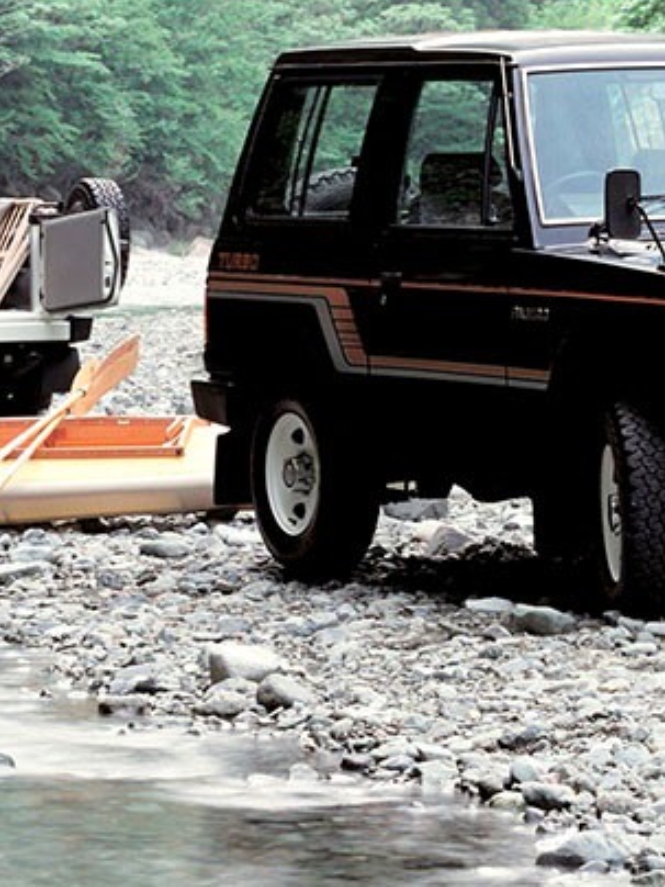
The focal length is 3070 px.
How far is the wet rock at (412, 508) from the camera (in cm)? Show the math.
Opposite edges: (382, 510), (449, 510)
True span ~ 33.9 cm
Span in pixels = 449 - 382 = 67 px
Depth = focal length * true span / span in pixels = 3070 * 33.9 / 67 = 1553.3 cm
